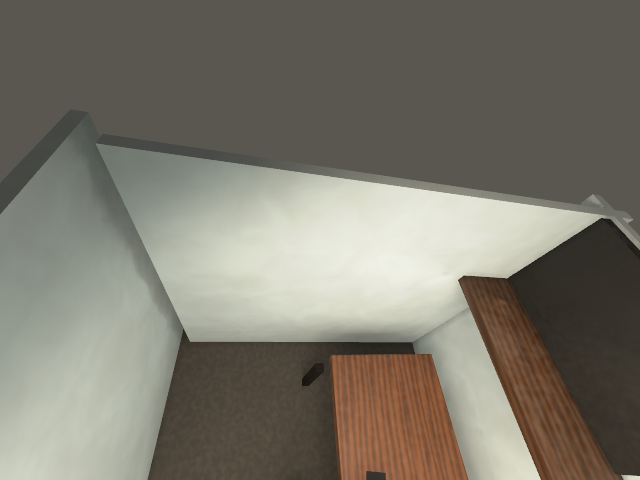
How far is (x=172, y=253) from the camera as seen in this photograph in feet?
4.955

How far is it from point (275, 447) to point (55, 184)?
2.544 m

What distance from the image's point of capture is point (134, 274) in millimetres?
1557

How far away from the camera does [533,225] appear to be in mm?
1518

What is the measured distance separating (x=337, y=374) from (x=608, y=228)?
195.1 cm

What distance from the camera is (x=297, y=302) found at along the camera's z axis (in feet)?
7.024

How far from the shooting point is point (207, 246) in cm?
147.9

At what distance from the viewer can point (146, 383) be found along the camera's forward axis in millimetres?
1892

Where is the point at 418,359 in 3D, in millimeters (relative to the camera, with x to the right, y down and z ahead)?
(870, 1055, 2386)

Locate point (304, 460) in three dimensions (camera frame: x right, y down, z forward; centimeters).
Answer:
(-13.6, 193.6, 237.2)

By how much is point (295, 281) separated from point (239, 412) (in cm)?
153.8

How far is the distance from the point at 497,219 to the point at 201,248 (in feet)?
5.303

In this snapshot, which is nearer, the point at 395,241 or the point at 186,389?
the point at 395,241

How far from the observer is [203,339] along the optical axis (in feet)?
8.872

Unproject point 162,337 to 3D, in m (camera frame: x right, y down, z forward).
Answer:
(-1.253, 0.775, 2.149)

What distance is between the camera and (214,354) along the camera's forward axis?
271.0 cm

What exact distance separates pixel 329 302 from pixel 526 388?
4.321 ft

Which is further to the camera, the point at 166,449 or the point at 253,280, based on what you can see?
the point at 166,449

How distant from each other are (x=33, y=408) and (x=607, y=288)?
2573 mm

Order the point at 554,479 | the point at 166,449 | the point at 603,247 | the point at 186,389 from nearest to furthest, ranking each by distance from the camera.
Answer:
the point at 554,479 → the point at 603,247 → the point at 166,449 → the point at 186,389

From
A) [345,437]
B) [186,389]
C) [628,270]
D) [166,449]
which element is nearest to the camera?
[628,270]

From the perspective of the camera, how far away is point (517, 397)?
1.492m
